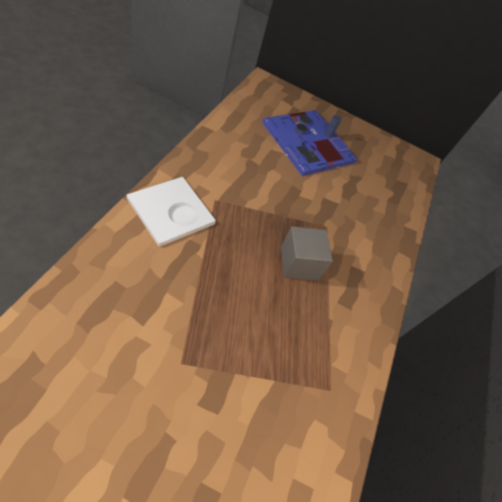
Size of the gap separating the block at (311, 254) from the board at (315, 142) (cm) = 18 centimetres
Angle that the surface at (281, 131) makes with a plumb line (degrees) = 89 degrees
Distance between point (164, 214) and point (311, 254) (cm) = 24 centimetres
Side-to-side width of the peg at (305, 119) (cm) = 3 centimetres
